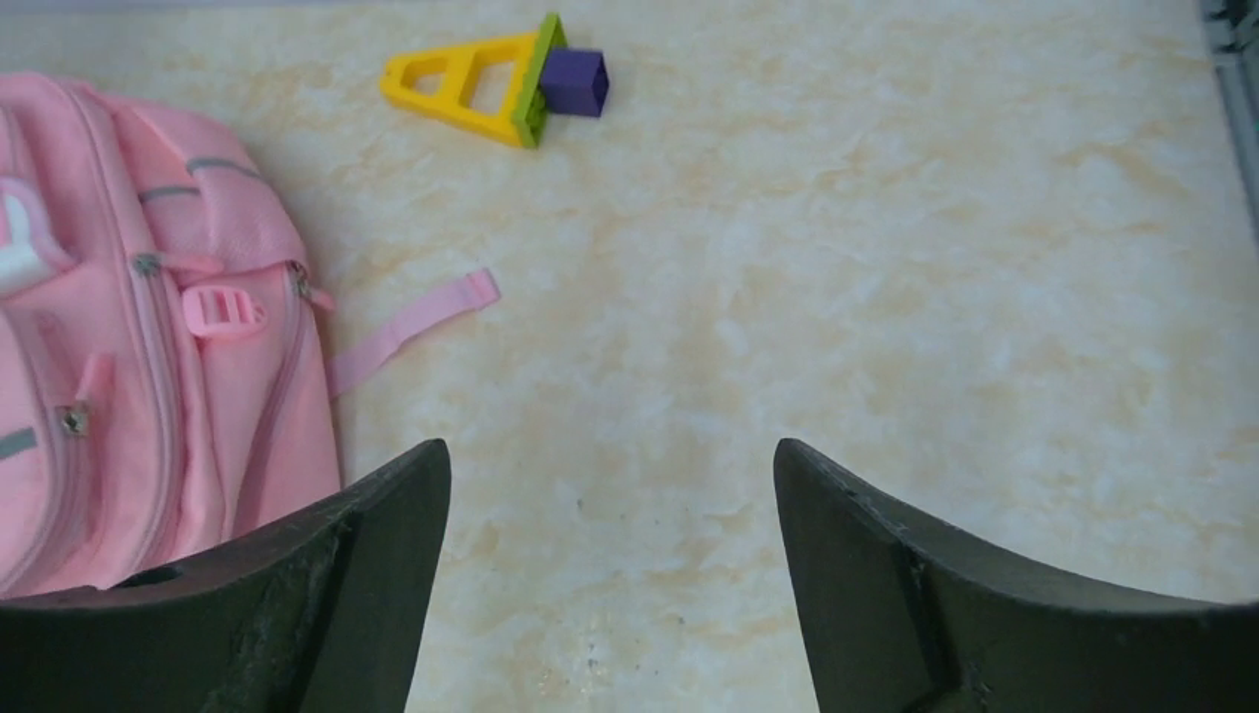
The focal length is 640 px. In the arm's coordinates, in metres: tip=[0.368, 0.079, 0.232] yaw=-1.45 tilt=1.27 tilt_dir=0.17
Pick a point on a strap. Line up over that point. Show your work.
Strap: pixel (465, 296)
Going straight down, the gripper lands at: (676, 554)
Offset right in the image ~ -0.133 m
Offset up in the image ~ 0.162 m
Image right, in the arm's axes = (cos(yaw), sin(yaw)) = (cos(-1.45), sin(-1.45)) = (0.121, -0.993)
Image up, in the arm's axes = (-sin(yaw), cos(yaw)) = (0.993, 0.121)
Move = offset right * image right + offset up * image up = -0.133 * (0.121, -0.993) + 0.162 * (0.993, 0.121) = (0.145, 0.152) m
Target = tip + move = (0.368, 0.079) + (0.145, 0.152) = (0.513, 0.231) m
Distance to move = sqrt(0.145**2 + 0.152**2) = 0.210 m
Lined up already (within 0.02 m)? 0.210 >= 0.02, so no
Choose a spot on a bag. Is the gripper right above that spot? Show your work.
Bag: pixel (168, 449)
Going straight down, the gripper lands at: (676, 554)
Offset right in the image ~ -0.233 m
Offset up in the image ~ 0.038 m
Image right, in the arm's axes = (cos(yaw), sin(yaw)) = (cos(-1.45), sin(-1.45)) = (0.121, -0.993)
Image up, in the arm's axes = (-sin(yaw), cos(yaw)) = (0.993, 0.121)
Move = offset right * image right + offset up * image up = -0.233 * (0.121, -0.993) + 0.038 * (0.993, 0.121) = (0.010, 0.236) m
Target = tip + move = (0.368, 0.079) + (0.010, 0.236) = (0.378, 0.315) m
Distance to move = sqrt(0.010**2 + 0.236**2) = 0.236 m
Lined up (within 0.02 m)? 0.236 >= 0.02, so no
